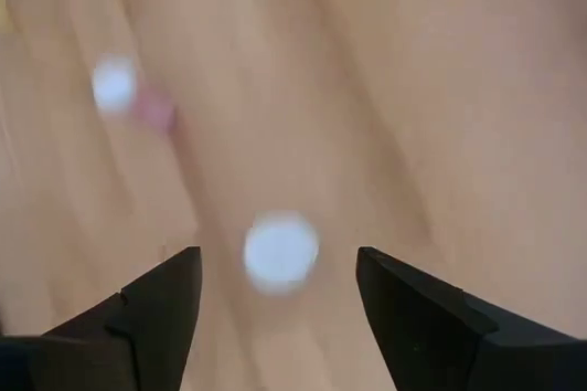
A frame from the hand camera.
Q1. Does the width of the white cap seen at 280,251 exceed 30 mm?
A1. Yep.

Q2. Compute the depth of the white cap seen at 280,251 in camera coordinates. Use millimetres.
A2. 240 mm.

